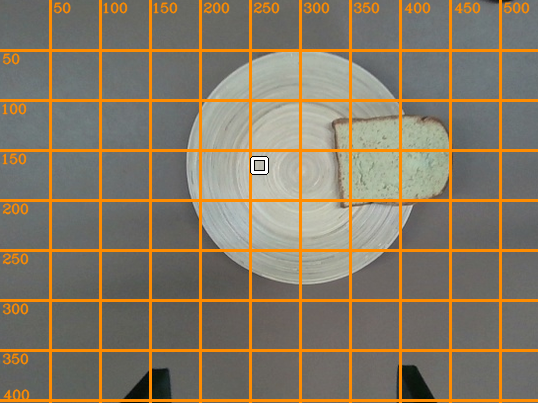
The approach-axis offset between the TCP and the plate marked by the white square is 371 mm.
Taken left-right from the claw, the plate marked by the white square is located 60 mm left.
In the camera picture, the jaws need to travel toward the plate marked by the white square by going up.
